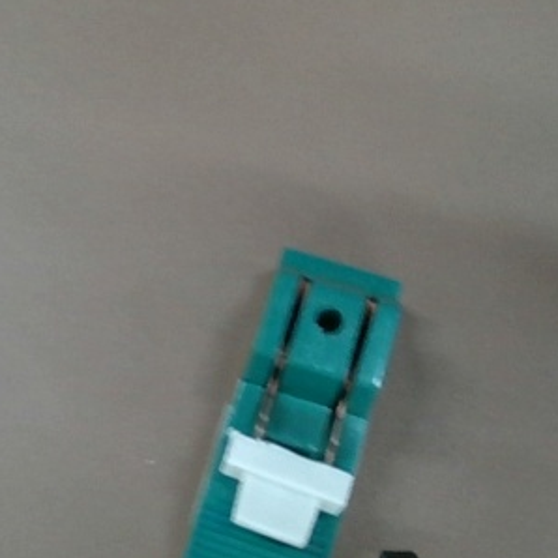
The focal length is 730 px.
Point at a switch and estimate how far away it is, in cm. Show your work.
Position in the image: (298, 442)
Edge pixels: (221, 423), (357, 464)
Span in pixels = √((357 − 221)² + (464 − 423)²) = 142 px
Actual span ≈ 4.5 cm
Depth = focal length × actual span ÷ span in pixels = 730 × 4.5 ÷ 142 = 23.1 cm
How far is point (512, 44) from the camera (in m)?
0.306
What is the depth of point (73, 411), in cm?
26.5
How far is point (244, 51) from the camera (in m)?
0.307
